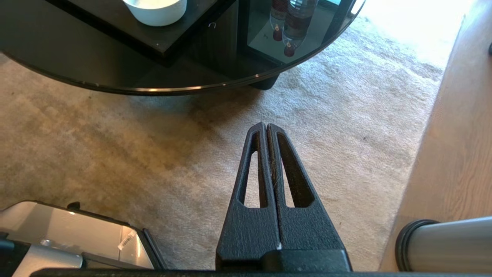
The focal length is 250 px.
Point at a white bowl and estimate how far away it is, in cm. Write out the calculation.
Pixel: (161, 16)
Edge pixels: (132, 13), (184, 13)
Size in the image = 184 - 132 = 52 px
True size ~ 8.9 cm
Depth = focal length * true size / size in the image = 250 * 8.9 / 52 = 42.8 cm
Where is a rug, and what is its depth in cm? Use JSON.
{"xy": [133, 155], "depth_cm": 79.7}
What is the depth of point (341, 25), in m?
0.49
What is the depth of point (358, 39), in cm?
107.5
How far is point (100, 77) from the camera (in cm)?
40.0
